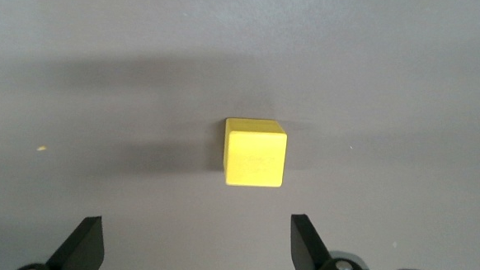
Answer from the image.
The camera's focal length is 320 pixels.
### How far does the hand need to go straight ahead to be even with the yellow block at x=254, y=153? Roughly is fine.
Projected onto the approach axis, the distance from the fingertips to the yellow block at x=254, y=153 comes to 0.11 meters.

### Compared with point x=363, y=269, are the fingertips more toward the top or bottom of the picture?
The fingertips are nearer the top of the picture than point x=363, y=269.

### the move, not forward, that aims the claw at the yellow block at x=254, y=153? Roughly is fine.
Before approaching the yellow block at x=254, y=153, the arm must first move 0.04 meters right and 0.01 meters up.

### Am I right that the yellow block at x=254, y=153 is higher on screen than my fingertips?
Yes.

